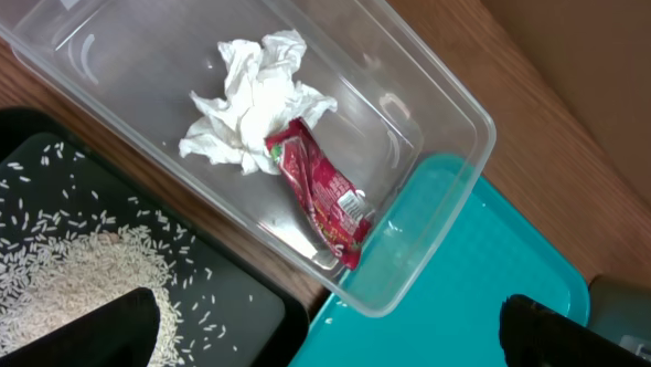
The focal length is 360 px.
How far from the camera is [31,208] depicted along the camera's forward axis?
0.867ft

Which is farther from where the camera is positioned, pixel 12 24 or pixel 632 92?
pixel 632 92

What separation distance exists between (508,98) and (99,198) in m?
0.446

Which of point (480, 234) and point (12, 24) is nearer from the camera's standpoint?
point (12, 24)

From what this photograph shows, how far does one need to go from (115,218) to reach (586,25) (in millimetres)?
501

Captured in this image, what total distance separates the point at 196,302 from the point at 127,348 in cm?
23.4

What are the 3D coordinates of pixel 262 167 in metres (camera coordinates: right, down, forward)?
(-0.052, -0.013, 0.296)

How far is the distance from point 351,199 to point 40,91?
26.3 cm

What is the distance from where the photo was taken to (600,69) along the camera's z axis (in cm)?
40.5

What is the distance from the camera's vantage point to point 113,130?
0.286m

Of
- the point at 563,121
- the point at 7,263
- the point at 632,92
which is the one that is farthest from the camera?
the point at 563,121

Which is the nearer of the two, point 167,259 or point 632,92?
point 167,259

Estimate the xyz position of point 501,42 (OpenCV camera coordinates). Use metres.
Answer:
(0.219, -0.175, 0.438)

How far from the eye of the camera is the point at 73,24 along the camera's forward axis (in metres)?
0.278

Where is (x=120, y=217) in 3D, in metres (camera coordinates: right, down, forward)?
(-0.161, 0.027, 0.284)

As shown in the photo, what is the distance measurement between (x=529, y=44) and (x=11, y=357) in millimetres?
531

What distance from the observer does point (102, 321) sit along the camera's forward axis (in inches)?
2.90

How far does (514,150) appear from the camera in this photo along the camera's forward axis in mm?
435

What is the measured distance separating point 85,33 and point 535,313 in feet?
1.130

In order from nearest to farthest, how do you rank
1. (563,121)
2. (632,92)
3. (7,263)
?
(7,263) → (632,92) → (563,121)

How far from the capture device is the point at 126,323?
0.268ft

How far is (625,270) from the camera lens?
492 millimetres

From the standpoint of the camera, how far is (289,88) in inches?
11.49
